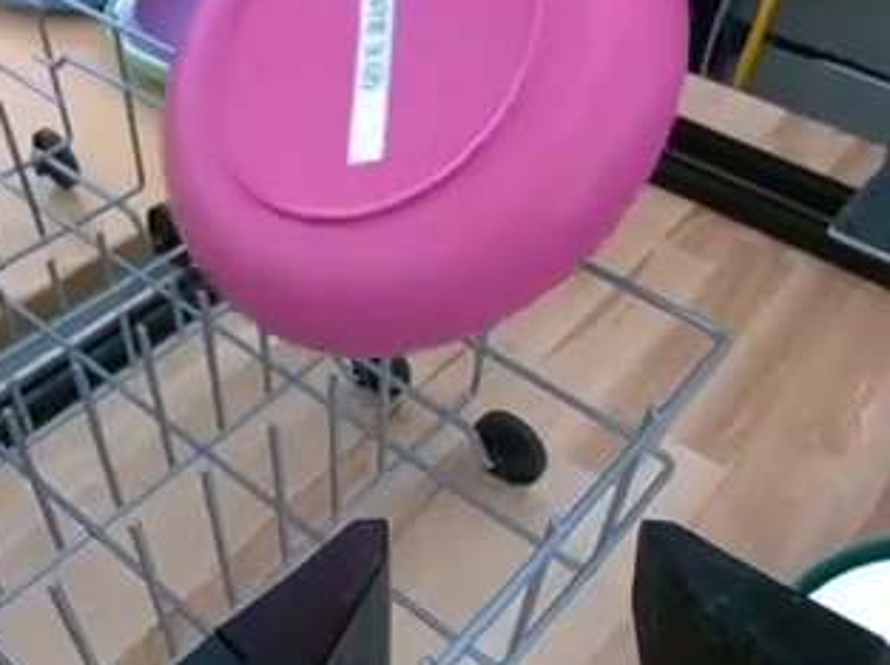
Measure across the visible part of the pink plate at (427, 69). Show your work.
Real span ≈ 17.4 cm
Opposite edges: (166, 119), (672, 119)
Span in pixels = 672 - 166 = 506 px
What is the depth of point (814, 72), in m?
2.261
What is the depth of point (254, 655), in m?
0.070
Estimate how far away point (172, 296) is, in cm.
56.2
